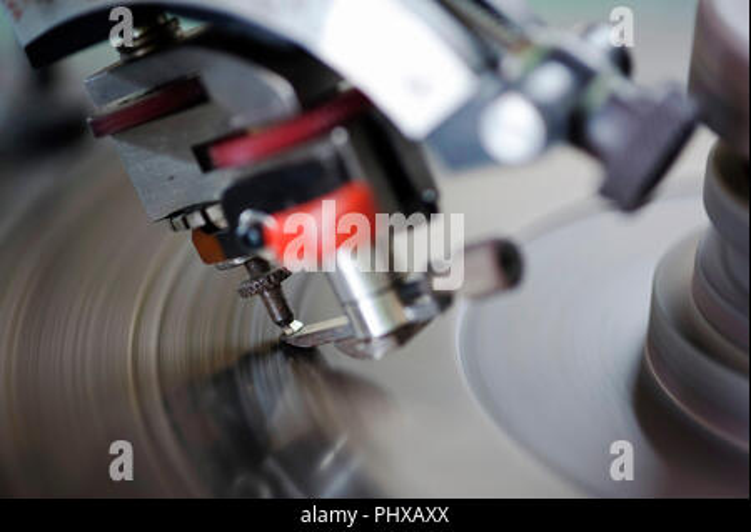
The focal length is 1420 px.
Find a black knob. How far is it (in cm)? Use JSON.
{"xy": [638, 140], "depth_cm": 28.5}
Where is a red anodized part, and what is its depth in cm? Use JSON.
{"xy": [287, 132], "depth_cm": 30.5}
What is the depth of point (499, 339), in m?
0.397
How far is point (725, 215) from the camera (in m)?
0.331
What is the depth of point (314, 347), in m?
0.393
